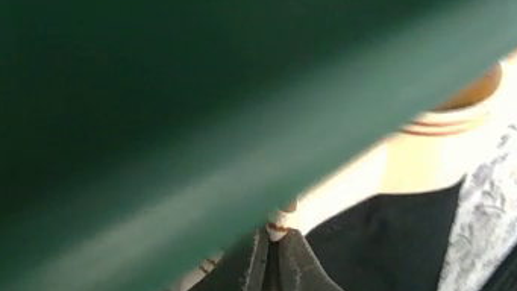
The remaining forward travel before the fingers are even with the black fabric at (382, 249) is 4.8 centimetres.
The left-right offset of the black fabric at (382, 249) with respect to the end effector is 4.4 centimetres right.
